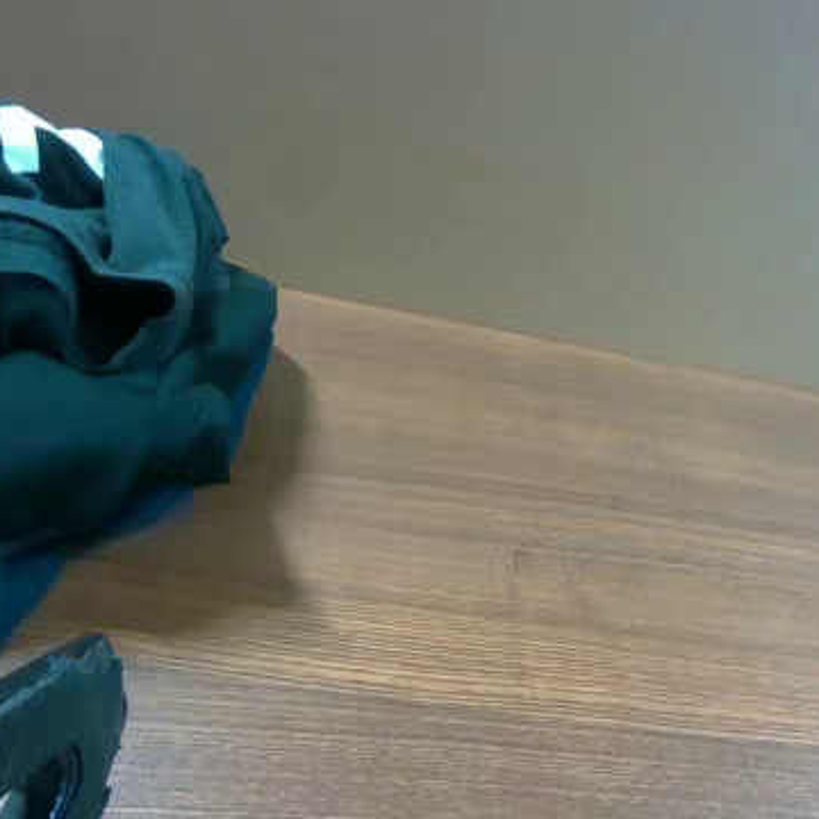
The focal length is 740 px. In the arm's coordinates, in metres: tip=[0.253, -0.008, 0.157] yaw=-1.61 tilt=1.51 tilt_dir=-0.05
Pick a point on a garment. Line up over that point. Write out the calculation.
Garment: pixel (17, 328)
Where the gripper would land: below the picture
Offset right in the picture ≈ -0.165 m
Offset up in the picture ≈ 0.191 m
Picture right, in the arm's axes = (cos(yaw), sin(yaw)) = (cos(-1.61), sin(-1.61)) = (-0.039, -0.999)
Picture up, in the arm's axes = (-sin(yaw), cos(yaw)) = (0.999, -0.039)
Move = offset right × picture right + offset up × picture up = -0.165 × (-0.039, -0.999) + 0.191 × (0.999, -0.039) = (0.197, 0.157) m
Target = tip + move = (0.253, -0.008) + (0.197, 0.157) = (0.450, 0.149) m
Distance to move = √(0.197² + 0.157²) = 0.252 m
Lined up before moving (within 0.02 m)? 0.252 ≥ 0.02, so no
